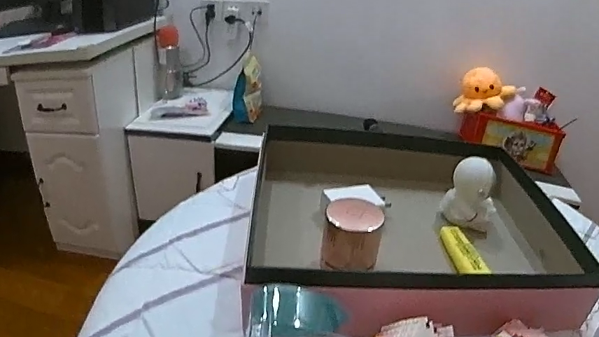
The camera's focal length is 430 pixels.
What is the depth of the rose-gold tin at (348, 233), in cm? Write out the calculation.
Real size ≈ 4.3 cm
Opposite edges: (323, 231), (381, 237)
Size in the image = √((381 − 323)² + (237 − 231)²) = 58 px
Distance = focal length × real size / size in the image = 430 × 4.3 / 58 = 31.9 cm
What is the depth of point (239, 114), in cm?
138.4
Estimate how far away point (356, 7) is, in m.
1.31
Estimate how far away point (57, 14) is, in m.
1.29
